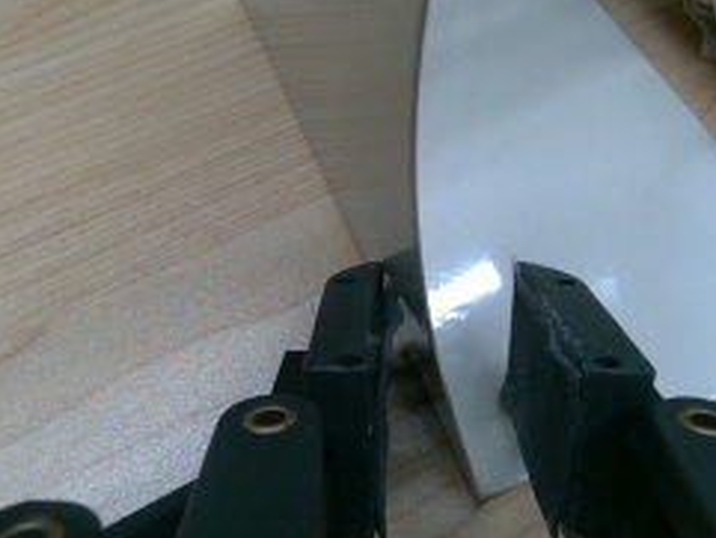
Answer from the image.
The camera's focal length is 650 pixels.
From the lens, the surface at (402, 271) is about 0.097m away.
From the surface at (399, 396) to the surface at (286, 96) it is 0.076m.
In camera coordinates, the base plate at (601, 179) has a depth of 0.136m.
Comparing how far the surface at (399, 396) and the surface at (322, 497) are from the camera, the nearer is the surface at (322, 497).
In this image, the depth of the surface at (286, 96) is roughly 0.148m.
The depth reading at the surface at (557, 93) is 0.150m.
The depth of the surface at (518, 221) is 0.131m.
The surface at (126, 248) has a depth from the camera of 0.126m.
